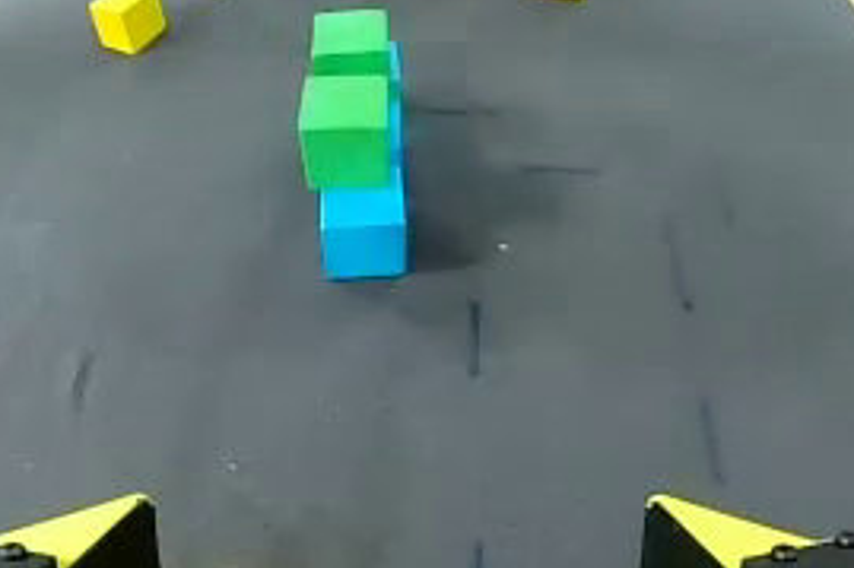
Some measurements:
Question: Looking at this photo, what's the depth of the green cube @ (344,112) in cm? Just the number.
Answer: 22.2

Question: What width must the gripper clear to close on the green cube @ (344,112) in cm? Just the number.
Answer: 3.0

